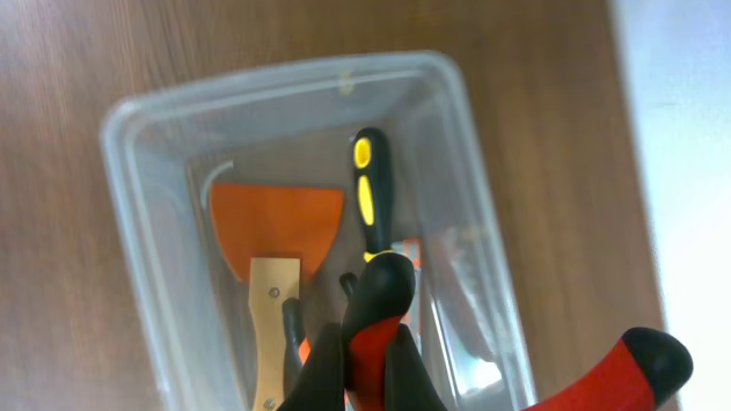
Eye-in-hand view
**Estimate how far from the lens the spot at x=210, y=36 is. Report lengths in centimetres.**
28.0 centimetres

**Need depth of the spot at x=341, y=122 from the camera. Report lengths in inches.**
11.8 inches

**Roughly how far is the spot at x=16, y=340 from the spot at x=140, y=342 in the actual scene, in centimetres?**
7.3 centimetres

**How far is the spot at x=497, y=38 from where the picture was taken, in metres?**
0.338 metres

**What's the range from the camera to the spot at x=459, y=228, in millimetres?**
320 millimetres

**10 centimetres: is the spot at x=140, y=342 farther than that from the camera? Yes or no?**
yes

